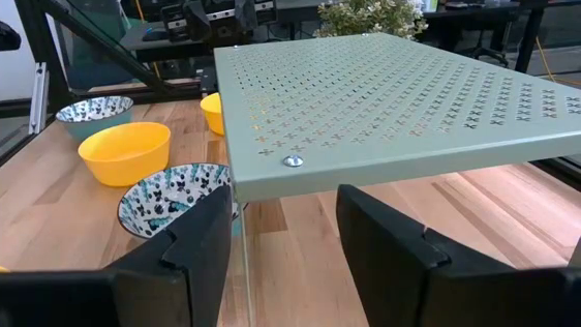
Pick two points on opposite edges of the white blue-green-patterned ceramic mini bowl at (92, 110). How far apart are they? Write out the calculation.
Real span: about 11.2 cm
Edges: (65, 127), (132, 101)
Span in pixels = sqrt((132 - 65)^2 + (127 - 101)^2) = 72 px
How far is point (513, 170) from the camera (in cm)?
40.6
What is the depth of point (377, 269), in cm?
7.7
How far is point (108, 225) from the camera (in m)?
0.36
